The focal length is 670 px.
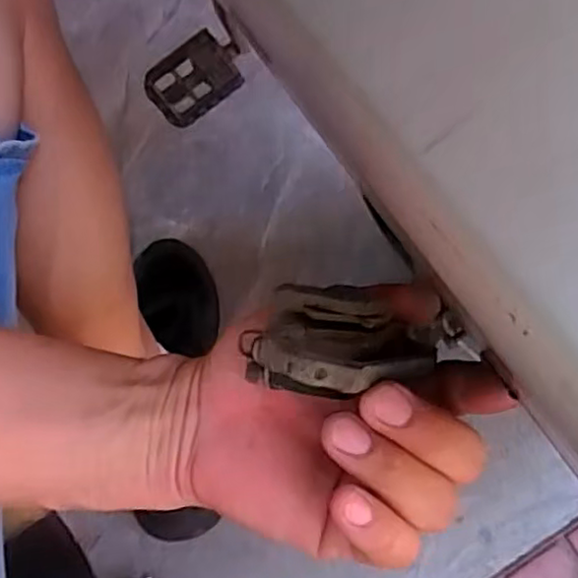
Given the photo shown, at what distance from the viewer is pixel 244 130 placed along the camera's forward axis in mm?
781

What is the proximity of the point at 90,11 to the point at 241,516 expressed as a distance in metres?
0.825

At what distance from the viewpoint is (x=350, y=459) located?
0.254 meters

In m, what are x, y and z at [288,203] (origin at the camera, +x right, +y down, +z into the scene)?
(-0.001, -0.098, 0.757)

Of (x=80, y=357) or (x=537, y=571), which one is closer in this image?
(x=80, y=357)

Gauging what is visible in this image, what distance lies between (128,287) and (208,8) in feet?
1.735

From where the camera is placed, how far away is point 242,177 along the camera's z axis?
2.514 ft

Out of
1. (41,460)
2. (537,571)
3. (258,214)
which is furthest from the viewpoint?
(258,214)

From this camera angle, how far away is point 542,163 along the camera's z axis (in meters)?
0.159

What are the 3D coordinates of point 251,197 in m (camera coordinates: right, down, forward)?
(-0.043, -0.104, 0.757)

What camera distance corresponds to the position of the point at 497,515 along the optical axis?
1.962ft

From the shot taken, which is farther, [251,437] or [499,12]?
[251,437]

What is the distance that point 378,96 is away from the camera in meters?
0.180

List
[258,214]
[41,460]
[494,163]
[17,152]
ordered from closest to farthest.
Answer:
[494,163], [41,460], [17,152], [258,214]

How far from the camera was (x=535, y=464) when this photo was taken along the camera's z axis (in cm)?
61.2

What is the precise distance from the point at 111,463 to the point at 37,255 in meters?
0.174

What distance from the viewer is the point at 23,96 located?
36.0cm

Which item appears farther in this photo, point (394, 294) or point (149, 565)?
point (149, 565)

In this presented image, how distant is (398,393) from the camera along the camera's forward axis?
256 millimetres

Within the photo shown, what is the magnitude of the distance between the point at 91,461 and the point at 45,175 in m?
0.178

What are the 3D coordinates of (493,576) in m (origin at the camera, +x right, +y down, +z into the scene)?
(0.175, 0.245, 0.582)

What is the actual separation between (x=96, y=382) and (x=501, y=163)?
0.211 m

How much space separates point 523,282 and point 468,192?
0.088 feet
